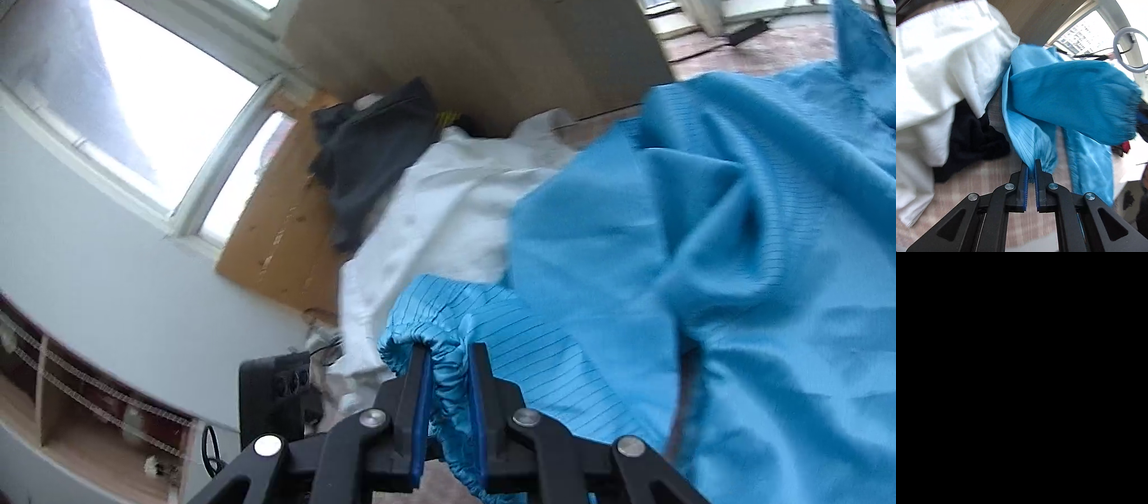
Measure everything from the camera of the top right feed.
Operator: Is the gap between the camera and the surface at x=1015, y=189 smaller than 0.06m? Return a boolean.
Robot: False
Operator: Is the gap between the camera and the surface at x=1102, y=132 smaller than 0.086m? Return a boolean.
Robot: False
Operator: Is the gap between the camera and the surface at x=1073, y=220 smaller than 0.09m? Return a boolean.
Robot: True
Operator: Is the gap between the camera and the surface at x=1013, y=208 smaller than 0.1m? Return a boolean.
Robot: True
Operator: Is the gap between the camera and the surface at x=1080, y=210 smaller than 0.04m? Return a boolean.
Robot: False
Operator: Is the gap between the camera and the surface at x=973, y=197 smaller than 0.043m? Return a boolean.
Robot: False
